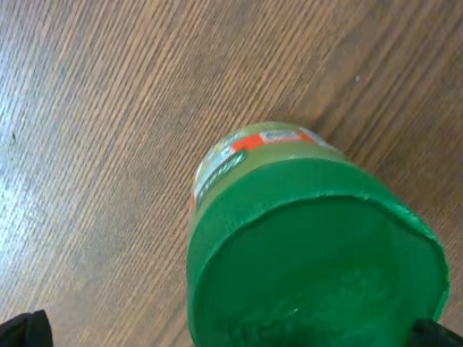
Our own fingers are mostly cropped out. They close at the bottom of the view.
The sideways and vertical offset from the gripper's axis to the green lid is 24 mm to the right and 20 mm up.
